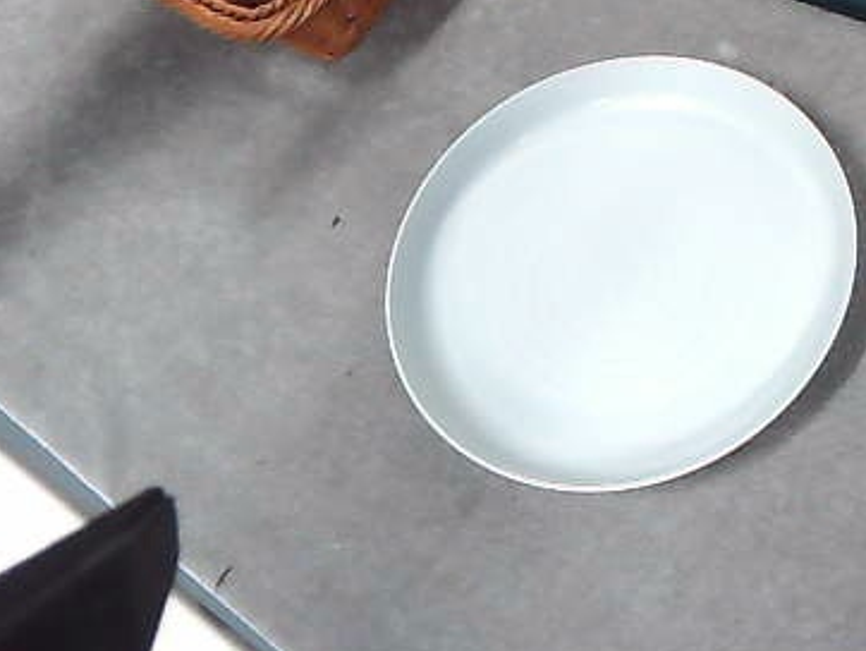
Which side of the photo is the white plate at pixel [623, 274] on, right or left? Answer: right
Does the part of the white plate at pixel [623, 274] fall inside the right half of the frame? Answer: yes
